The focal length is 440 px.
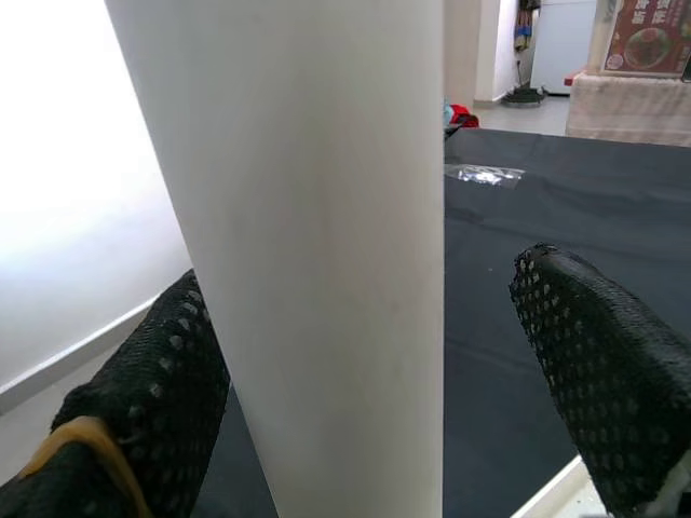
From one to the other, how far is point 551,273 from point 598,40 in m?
1.183

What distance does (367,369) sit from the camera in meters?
0.062

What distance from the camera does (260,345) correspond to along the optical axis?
61 millimetres

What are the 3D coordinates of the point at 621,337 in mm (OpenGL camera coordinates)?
(41, -13, -64)

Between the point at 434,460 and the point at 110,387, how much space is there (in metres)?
0.055

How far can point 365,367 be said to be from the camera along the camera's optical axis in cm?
6.1

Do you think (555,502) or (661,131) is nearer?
(555,502)

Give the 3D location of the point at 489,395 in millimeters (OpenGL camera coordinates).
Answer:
(96, -95, -289)

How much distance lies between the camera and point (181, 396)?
0.210 feet

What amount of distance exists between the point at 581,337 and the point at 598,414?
0.038ft

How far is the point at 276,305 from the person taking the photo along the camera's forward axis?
5.8 centimetres

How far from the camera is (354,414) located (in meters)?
0.064

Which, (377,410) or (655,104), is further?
(655,104)

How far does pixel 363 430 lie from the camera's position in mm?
66

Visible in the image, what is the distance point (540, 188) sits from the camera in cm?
53.3

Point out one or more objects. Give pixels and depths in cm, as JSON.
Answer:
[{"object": "white leg", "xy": [313, 248], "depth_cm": 5.5}]

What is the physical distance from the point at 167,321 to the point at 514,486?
0.784ft

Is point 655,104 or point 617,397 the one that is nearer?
point 617,397
